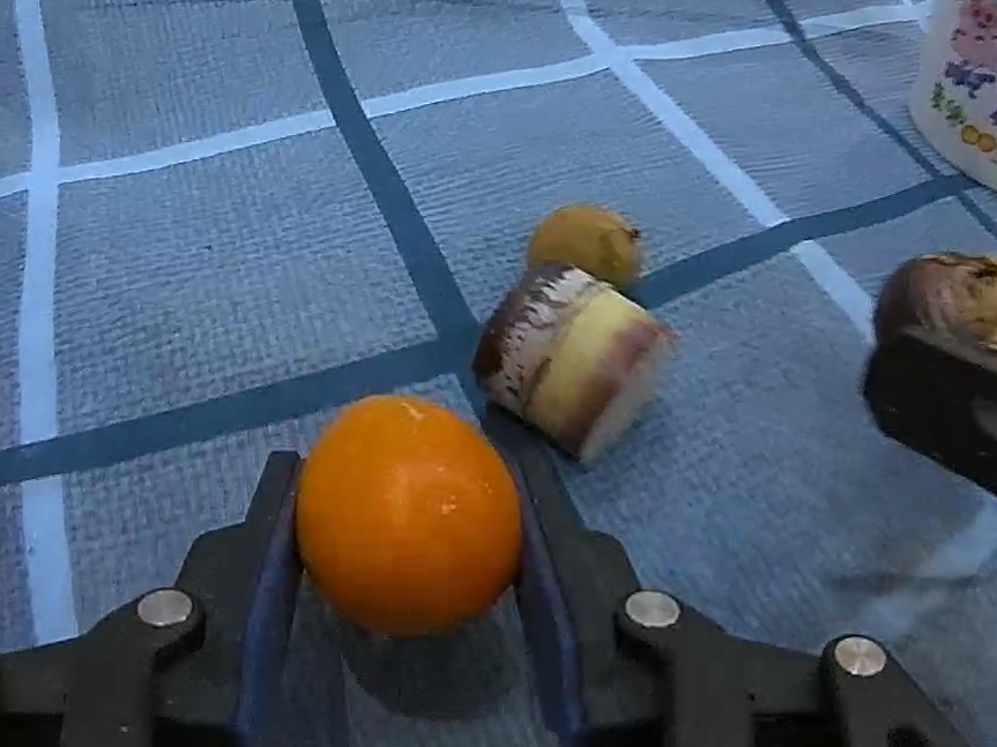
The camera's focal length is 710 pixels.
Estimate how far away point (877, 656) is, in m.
0.062
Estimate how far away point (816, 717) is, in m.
0.060
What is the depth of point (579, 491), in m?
0.142
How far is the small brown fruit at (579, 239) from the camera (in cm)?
17.7
